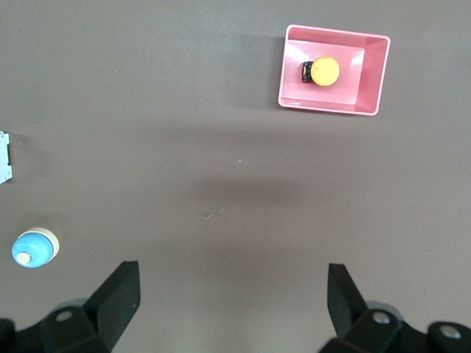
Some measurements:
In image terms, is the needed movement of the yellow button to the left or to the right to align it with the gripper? Left.
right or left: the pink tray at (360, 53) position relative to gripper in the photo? Right.
